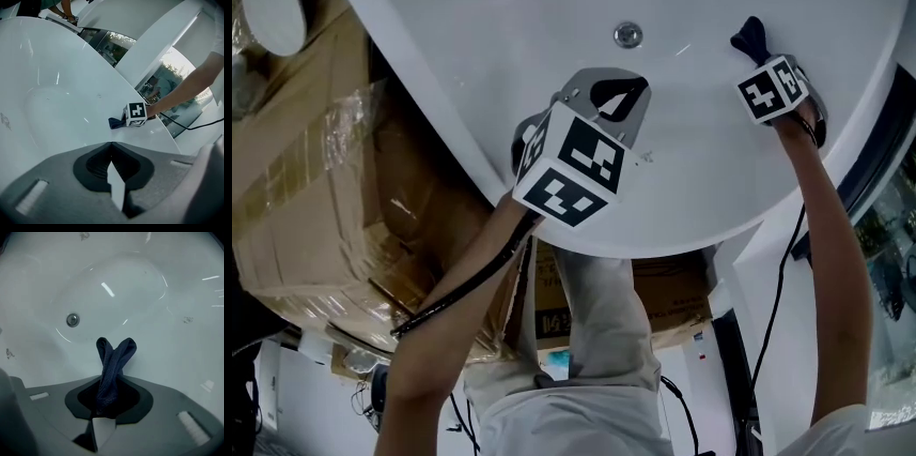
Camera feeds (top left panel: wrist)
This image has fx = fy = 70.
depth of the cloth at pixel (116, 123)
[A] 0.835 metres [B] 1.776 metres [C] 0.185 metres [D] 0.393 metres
D
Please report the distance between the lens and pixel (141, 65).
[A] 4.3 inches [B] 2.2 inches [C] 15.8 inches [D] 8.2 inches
C
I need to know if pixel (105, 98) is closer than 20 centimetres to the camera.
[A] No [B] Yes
A
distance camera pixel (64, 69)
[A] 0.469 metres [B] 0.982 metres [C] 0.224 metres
A
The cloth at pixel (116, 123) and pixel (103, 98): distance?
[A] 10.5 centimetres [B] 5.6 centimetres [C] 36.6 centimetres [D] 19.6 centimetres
D
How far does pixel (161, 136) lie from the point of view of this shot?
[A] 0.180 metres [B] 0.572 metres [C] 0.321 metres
C
